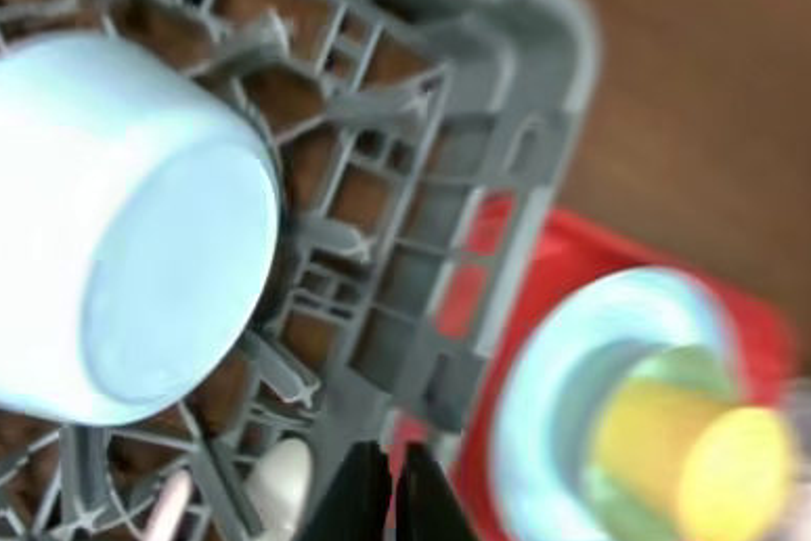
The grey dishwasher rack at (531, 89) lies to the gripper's right.
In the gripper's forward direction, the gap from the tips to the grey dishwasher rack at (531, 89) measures 19.6 cm.
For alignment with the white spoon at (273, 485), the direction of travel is left.
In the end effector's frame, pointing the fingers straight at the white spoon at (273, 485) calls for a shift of 5.1 cm to the left and 14.8 cm down.
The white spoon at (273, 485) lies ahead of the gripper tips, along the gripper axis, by 14.1 cm.
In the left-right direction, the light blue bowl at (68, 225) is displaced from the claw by 8.1 cm to the left.
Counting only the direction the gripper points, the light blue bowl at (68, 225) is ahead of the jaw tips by 8.3 cm.
